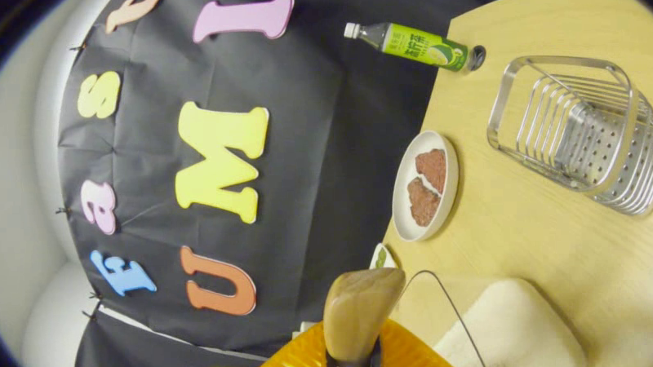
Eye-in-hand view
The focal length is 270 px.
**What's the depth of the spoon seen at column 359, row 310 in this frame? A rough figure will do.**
9 cm

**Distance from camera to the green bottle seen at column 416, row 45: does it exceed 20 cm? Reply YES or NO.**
YES

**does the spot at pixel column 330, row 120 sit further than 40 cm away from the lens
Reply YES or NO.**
YES

